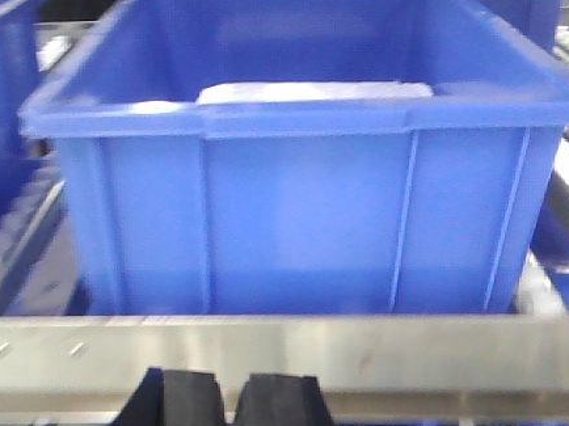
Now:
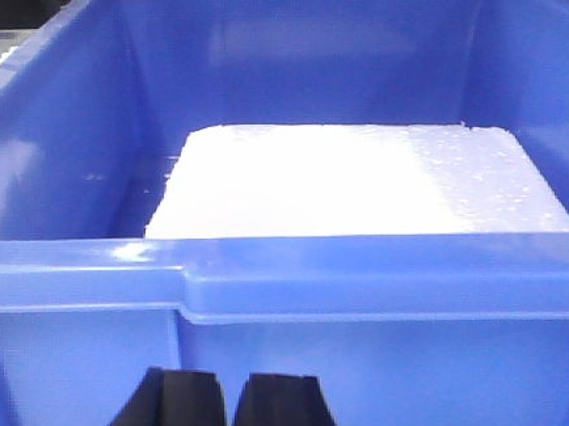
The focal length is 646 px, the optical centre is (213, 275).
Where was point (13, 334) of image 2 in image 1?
[117, 154]
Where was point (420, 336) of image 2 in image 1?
[313, 156]
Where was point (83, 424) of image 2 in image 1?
[147, 211]
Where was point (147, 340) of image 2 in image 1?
[181, 156]
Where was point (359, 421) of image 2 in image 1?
[289, 210]
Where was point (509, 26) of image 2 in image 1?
[432, 15]
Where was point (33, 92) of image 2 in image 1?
[109, 50]
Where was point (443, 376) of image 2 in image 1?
[328, 181]
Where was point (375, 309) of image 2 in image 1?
[285, 130]
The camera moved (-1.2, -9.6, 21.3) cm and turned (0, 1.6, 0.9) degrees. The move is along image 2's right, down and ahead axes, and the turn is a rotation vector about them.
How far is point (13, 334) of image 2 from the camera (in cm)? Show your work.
Same point in image 1: (117, 154)
Lens distortion: small
Without the rotation = (117, 154) rotated by (0, -1.6, -0.9) degrees = (97, 155)
Shift in y = 155 − 334 = -179 px
Pixels from centre = 155 − 275 = -120 px
Depth = (focal length × move down − pixels from centre × move ahead) ÷ shift = (646 × (-9.6) − (-120) × 21.3) ÷ (-179) = (-6201.6 − (-2556)) ÷ (-179) = -3645.6 ÷ (-179) = 20.4 cm
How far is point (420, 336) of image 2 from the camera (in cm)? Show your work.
Same point in image 1: (313, 156)
Lens distortion: small
Without the rotation = (313, 156) rotated by (0, -1.6, -0.9) degrees = (293, 155)
Shift in y = 155 − 336 = -181 px
Pixels from centre = 155 − 275 = -120 px
Depth = (focal length × move down − pixels from centre × move ahead) ÷ shift = (646 × (-9.6) − (-120) × 21.3) ÷ (-181) = (-6201.6 − (-2556)) ÷ (-181) = -3645.6 ÷ (-181) = 20.1 cm
